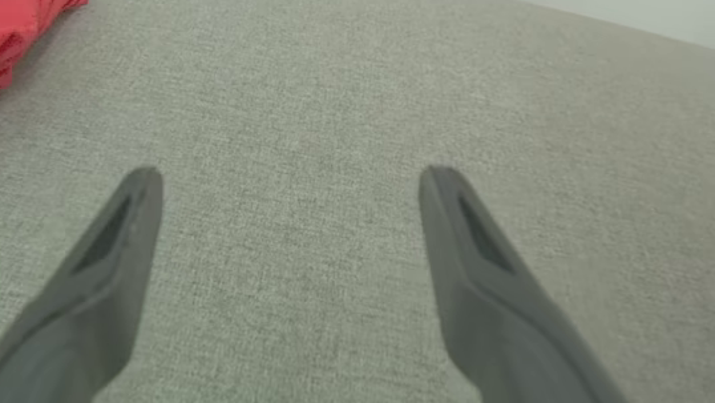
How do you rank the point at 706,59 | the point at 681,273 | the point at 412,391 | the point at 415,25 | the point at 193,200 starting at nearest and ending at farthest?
the point at 412,391 → the point at 193,200 → the point at 681,273 → the point at 415,25 → the point at 706,59

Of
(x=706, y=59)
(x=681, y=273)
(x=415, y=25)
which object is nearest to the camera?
(x=681, y=273)

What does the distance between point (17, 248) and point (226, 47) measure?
0.454ft

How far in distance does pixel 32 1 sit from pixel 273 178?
0.378 ft

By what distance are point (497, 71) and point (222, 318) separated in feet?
0.671

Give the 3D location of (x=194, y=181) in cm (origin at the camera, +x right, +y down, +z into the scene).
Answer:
(-5.7, -0.7, 22.0)

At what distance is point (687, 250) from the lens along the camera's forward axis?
0.258 meters

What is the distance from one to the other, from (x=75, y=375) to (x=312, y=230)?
0.477 ft

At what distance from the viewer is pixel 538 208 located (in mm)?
254

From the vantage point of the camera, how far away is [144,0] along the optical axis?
0.305 m

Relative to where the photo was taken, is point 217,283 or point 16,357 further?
point 217,283

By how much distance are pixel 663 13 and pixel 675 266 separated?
0.455 m

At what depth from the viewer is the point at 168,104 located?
24.6 cm

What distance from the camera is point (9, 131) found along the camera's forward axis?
21.7 centimetres

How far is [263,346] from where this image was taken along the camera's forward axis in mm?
186

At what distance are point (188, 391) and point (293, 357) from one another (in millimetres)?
31

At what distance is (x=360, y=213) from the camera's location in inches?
9.01

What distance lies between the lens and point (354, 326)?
0.647ft

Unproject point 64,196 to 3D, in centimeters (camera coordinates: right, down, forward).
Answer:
(-9.7, -0.1, 20.3)

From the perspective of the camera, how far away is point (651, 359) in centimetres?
21.7

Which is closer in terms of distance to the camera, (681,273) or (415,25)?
(681,273)

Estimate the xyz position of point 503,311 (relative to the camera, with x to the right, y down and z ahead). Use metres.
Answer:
(0.018, 0.014, 0.082)

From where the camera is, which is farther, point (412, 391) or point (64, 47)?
point (64, 47)
